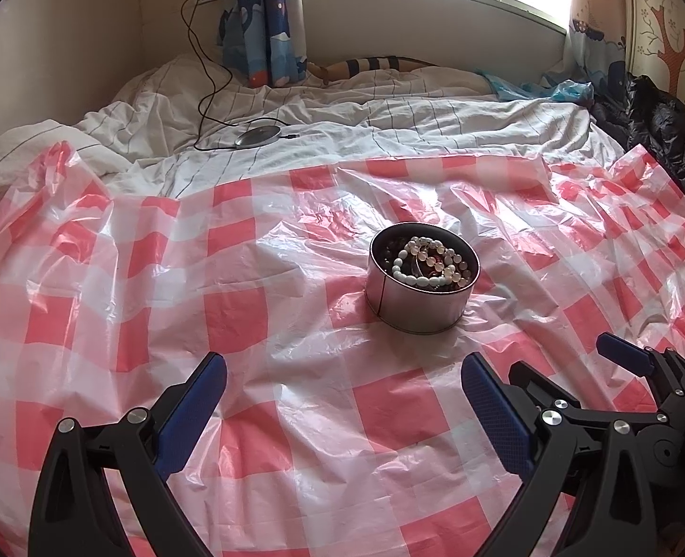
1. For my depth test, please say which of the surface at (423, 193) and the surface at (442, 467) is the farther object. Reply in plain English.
Between the surface at (423, 193) and the surface at (442, 467), the object deeper in the scene is the surface at (423, 193).
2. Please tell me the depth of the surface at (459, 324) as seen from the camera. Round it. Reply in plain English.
From the viewpoint of this photo, the surface at (459, 324) is 24 cm away.
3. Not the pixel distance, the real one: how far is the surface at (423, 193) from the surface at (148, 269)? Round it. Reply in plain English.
From the surface at (423, 193) to the surface at (148, 269) it is 35 cm.
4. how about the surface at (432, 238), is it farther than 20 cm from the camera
yes
